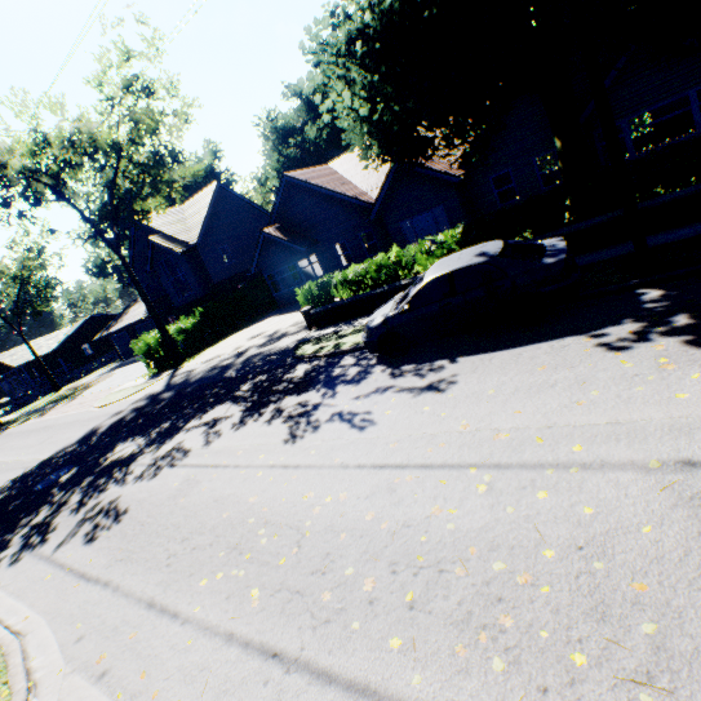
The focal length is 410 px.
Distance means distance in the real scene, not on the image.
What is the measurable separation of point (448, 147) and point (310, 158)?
5123cm

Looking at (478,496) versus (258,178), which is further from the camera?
(258,178)

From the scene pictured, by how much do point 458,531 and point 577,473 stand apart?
1.39 metres

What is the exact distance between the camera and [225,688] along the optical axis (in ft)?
12.6

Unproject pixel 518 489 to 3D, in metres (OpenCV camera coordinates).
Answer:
(1.79, 1.49, 4.65)

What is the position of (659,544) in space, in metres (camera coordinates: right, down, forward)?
(2.46, 1.54, 3.55)

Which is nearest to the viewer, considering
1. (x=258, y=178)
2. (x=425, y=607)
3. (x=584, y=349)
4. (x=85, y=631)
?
(x=425, y=607)

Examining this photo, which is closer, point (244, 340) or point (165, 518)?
point (165, 518)

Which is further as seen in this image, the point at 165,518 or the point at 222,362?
the point at 222,362

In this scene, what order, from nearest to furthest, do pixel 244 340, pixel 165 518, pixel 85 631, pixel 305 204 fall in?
1. pixel 85 631
2. pixel 165 518
3. pixel 244 340
4. pixel 305 204

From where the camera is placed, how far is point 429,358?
361 inches

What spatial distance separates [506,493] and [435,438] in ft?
5.32

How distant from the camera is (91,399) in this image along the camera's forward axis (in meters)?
25.9

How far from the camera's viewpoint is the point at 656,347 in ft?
19.9

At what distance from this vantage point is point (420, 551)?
4393 mm

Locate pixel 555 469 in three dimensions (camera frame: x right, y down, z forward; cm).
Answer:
(222, 128, 472)

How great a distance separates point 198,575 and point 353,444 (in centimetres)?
290

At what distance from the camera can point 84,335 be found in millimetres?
53242

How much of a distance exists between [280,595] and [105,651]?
91.0 inches

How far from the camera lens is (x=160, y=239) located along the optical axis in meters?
31.6

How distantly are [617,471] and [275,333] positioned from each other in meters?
17.2

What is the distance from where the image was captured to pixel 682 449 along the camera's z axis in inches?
170

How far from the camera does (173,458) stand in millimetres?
9861
